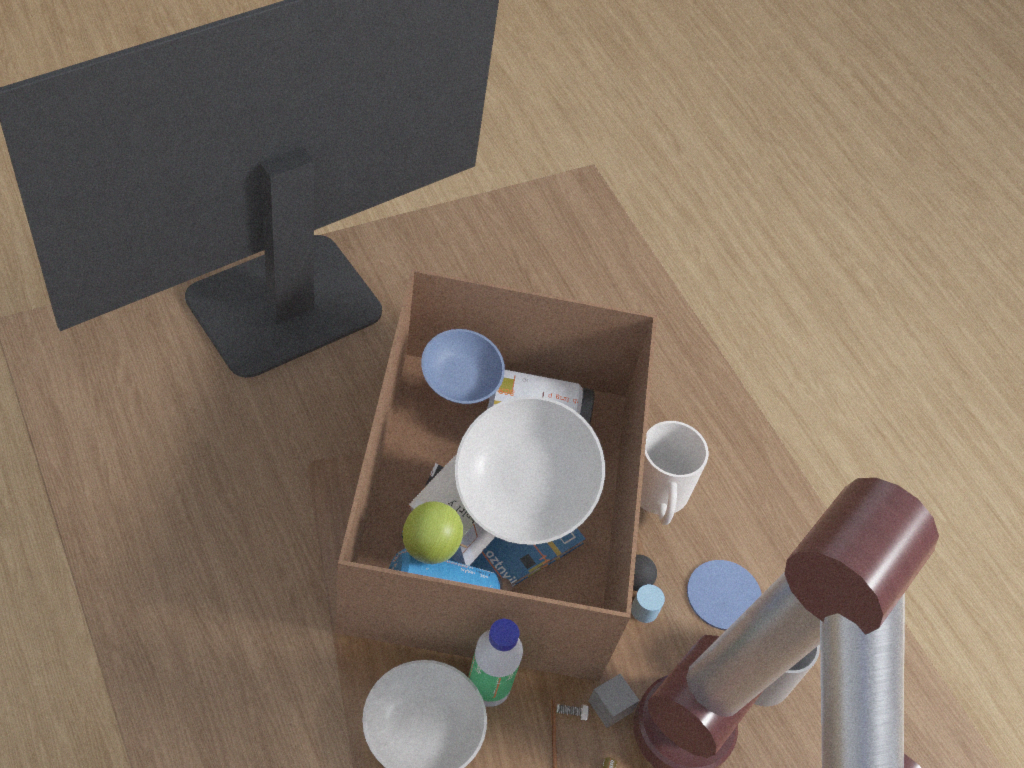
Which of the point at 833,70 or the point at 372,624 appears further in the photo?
the point at 833,70

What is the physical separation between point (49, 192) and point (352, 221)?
170.5 cm

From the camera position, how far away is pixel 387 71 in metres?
1.404

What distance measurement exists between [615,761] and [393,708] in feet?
0.803

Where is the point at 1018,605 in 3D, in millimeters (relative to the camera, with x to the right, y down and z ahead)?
(1053, 461, 2558)

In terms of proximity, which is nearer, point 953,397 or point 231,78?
point 231,78

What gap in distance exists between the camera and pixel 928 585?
8.393 feet

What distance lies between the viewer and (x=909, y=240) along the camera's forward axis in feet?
10.300

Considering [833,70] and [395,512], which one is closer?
[395,512]

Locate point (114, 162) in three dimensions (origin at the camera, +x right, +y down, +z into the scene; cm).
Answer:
(-40.8, -22.8, 126.4)

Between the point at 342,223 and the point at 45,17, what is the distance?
3.387 ft

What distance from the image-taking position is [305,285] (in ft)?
5.152

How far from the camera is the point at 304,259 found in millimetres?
1529

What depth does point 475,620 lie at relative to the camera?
4.260 feet

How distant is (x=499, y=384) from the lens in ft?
4.840

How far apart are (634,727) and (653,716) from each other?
7.5 centimetres

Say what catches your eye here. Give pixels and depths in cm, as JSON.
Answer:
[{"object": "mug", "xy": [671, 457], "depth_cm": 154.7}, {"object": "monitor", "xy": [245, 162], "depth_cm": 137.8}]

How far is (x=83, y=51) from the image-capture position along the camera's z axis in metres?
3.151
